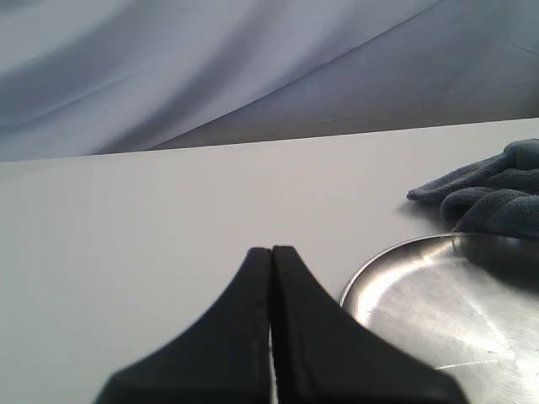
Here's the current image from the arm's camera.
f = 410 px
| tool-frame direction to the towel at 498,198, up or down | down |
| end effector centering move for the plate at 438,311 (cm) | 13.7 right, 14.5 down |
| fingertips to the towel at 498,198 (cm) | 33.7 |
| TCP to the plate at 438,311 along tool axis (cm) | 18.1 |
